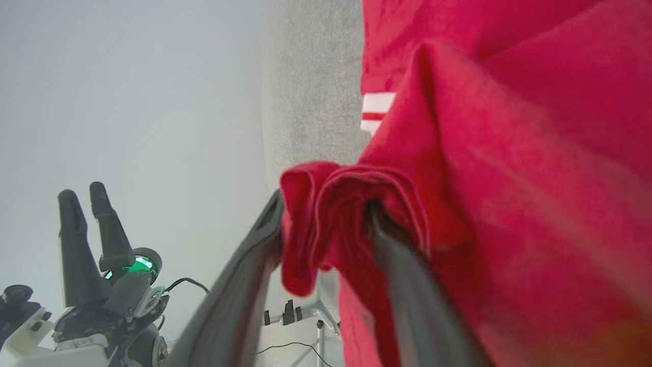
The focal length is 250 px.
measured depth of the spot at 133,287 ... 8.4 inches
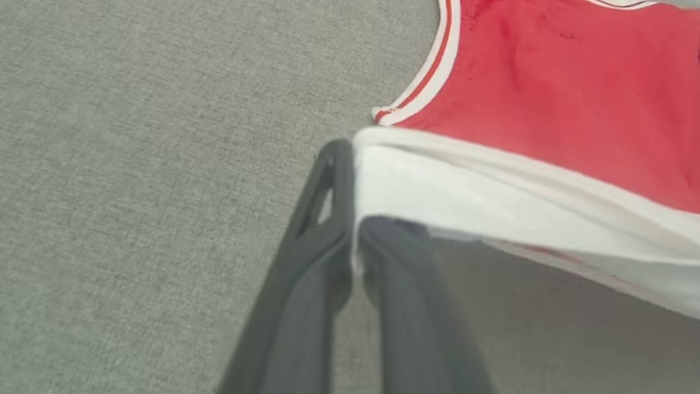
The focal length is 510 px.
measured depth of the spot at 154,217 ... 8.6 inches
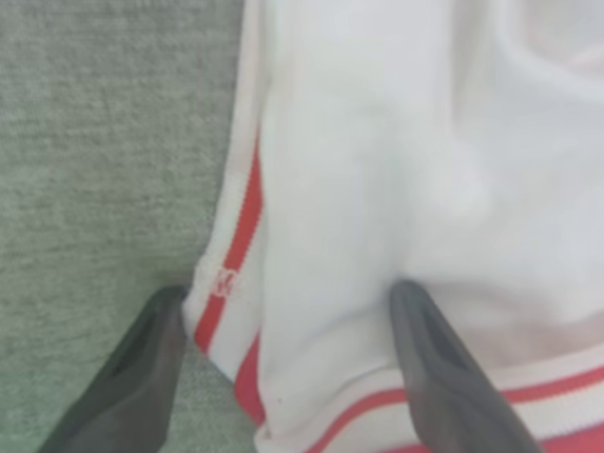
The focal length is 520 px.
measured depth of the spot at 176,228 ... 3.6 inches
